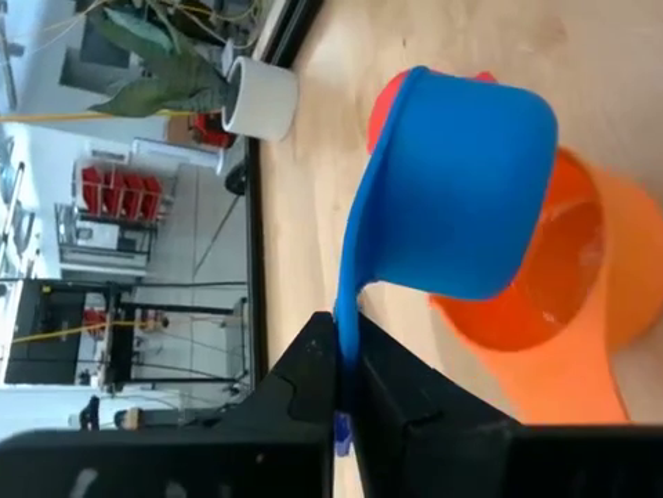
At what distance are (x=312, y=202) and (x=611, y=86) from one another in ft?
1.052

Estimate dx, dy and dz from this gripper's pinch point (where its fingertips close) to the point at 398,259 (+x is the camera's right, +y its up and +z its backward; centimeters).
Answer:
(1.8, 1.7, -3.7)

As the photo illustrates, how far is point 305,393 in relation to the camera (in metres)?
0.064

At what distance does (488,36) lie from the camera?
0.281 m

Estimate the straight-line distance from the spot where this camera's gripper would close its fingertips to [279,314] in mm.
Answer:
439

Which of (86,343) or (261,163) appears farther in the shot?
(86,343)

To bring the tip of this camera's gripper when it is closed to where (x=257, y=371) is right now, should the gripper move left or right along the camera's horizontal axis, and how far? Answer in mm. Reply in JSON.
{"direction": "left", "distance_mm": 95}

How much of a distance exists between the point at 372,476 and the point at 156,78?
1.736ft

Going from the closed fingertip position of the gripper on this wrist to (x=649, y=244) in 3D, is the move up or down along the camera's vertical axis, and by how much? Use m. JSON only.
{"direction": "up", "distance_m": 0.022}

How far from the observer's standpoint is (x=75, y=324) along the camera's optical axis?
257.6 cm

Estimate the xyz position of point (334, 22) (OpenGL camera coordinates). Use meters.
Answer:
(0.003, 0.249, -0.494)

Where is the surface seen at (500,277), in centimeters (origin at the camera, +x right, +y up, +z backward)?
(5.5, -0.9, -14.8)

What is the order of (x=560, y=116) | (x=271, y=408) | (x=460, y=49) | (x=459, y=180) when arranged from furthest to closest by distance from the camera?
(x=460, y=49) → (x=560, y=116) → (x=459, y=180) → (x=271, y=408)

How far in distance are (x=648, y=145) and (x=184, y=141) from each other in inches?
187.12

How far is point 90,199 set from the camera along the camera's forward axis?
4.494 m

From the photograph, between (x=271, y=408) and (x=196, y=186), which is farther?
(x=196, y=186)

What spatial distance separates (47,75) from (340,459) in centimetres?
493.5

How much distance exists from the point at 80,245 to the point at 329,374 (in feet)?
16.664

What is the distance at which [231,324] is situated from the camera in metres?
3.303

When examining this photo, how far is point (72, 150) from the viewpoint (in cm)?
438.0

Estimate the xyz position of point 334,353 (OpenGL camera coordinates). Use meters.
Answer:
(0.001, -0.019, -0.080)

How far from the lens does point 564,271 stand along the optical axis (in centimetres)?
21.0

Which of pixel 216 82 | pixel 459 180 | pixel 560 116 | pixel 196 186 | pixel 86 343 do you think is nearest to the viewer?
pixel 459 180

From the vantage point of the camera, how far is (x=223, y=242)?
13.930 feet

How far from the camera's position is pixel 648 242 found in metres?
0.163

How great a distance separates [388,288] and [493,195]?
0.697 ft

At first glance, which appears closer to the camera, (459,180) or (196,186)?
(459,180)
